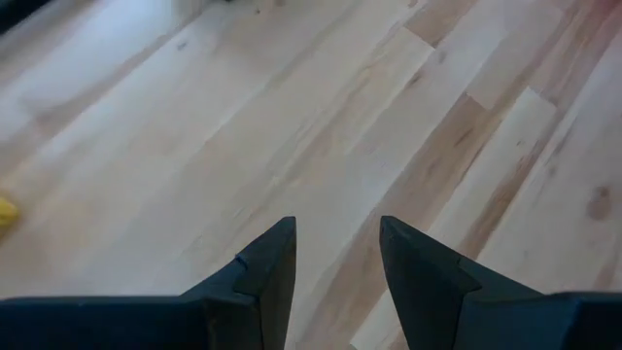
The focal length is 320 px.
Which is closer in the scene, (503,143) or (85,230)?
(85,230)

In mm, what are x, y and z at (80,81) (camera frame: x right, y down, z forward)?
(-187, -78, 250)

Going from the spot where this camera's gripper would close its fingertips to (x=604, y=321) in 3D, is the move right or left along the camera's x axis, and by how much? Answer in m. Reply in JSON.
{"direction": "right", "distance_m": 0.023}

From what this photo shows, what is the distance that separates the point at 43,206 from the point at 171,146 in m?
0.098

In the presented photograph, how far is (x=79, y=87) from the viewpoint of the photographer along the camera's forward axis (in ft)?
0.816

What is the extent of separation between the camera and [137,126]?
246 millimetres

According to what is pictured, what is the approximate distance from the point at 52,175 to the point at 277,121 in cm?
17.2

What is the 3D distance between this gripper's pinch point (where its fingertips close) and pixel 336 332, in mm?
148

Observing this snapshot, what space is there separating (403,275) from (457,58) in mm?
275

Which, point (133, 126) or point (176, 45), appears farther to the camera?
point (176, 45)

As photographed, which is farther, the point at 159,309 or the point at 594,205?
the point at 594,205

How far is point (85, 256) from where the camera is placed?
8.65 inches

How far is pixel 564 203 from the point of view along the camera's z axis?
269mm

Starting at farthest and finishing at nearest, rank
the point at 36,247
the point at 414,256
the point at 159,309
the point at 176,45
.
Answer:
the point at 176,45 → the point at 36,247 → the point at 414,256 → the point at 159,309

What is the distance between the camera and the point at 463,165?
0.268 meters

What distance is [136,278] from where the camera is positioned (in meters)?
0.220

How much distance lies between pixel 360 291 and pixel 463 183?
12.5 cm

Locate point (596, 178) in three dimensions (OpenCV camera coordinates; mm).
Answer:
(253, 1, 279)

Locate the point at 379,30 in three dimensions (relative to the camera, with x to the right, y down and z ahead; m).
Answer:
(0.062, -0.137, 0.293)

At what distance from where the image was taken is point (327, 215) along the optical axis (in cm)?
24.5

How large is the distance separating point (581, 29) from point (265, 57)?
0.323 meters

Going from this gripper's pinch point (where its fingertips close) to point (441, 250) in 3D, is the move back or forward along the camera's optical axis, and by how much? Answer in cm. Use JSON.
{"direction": "back", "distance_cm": 3.1}

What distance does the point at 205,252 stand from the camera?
0.229 metres

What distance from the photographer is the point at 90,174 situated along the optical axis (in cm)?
23.4

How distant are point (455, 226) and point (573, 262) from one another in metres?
0.105

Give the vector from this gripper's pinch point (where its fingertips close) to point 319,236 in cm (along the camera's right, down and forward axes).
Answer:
(-0.5, 2.6, 13.1)

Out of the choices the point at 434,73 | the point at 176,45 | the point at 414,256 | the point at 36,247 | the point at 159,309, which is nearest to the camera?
the point at 159,309
